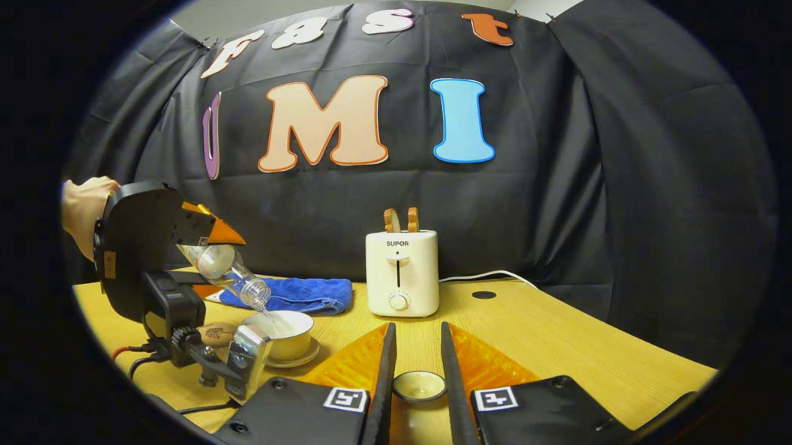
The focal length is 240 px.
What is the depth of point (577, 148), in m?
0.558
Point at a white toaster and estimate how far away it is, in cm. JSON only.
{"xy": [399, 252], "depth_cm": 37.8}
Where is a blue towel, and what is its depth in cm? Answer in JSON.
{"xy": [312, 296], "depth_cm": 41.1}
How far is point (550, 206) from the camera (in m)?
0.588
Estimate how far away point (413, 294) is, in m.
0.378
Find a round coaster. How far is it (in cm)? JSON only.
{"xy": [276, 363], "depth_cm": 18.3}
